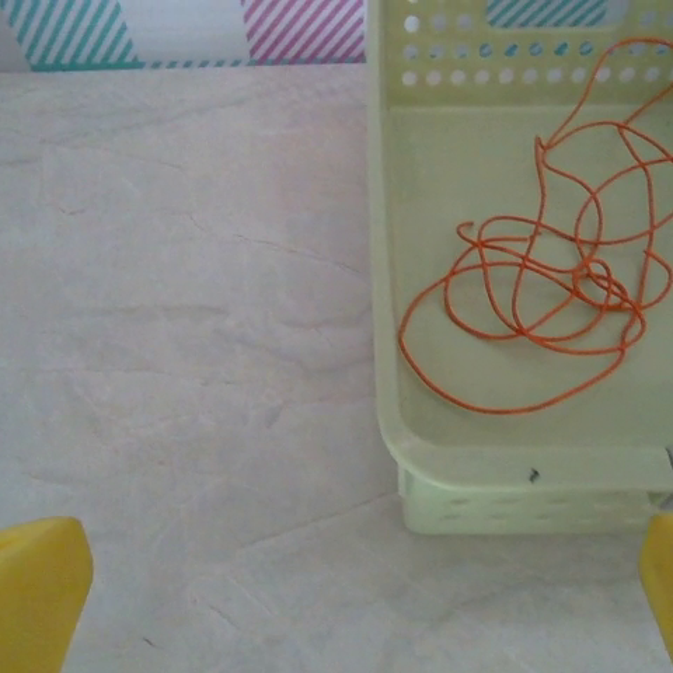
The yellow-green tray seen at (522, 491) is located 0.045 m from the end effector's fingertips.
